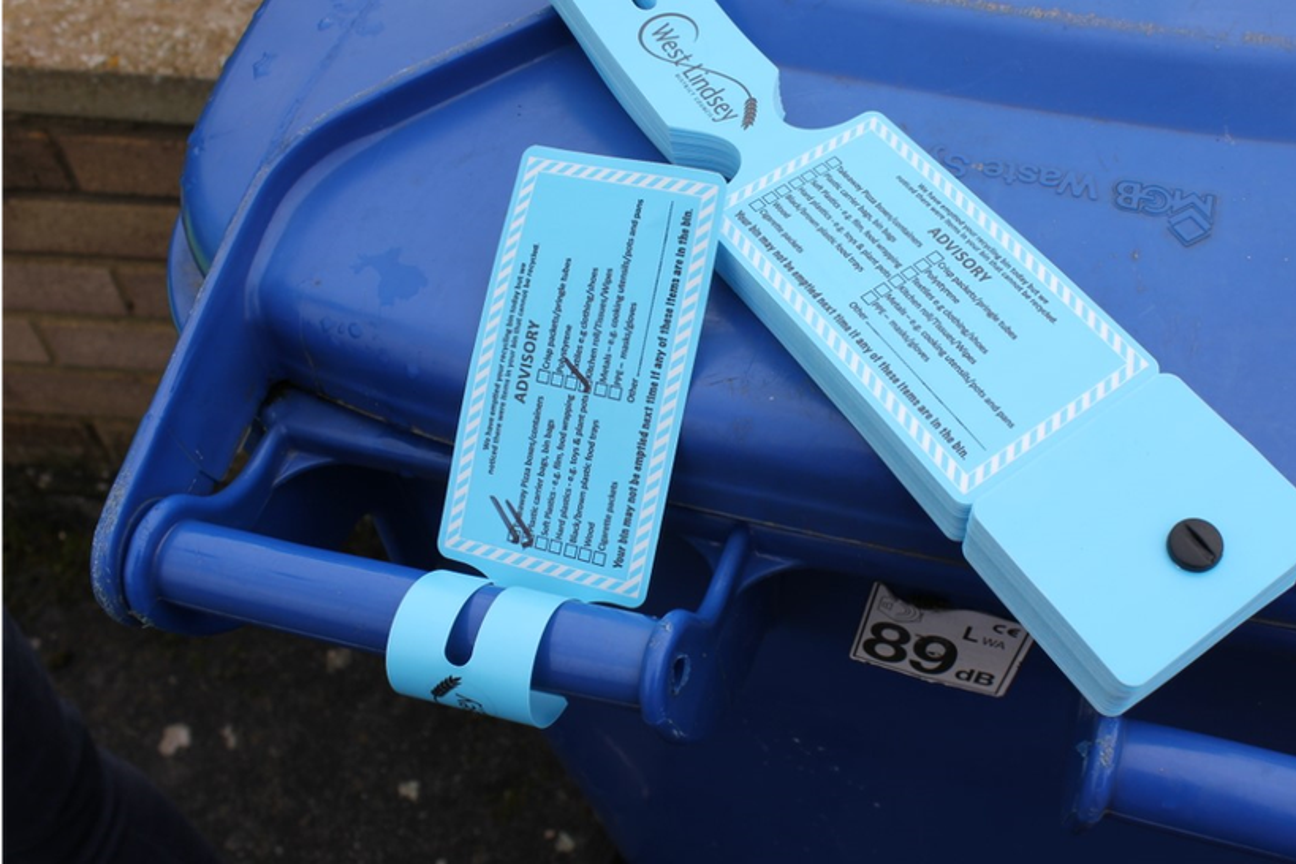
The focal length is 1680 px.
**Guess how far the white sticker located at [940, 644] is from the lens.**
23.7 inches

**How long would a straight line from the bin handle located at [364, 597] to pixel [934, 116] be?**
10.1 inches

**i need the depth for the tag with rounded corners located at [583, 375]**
22.2 inches

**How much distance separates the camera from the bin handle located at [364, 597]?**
21.3 inches

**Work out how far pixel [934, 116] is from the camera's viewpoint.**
23.6 inches

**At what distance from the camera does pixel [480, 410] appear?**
22.3 inches

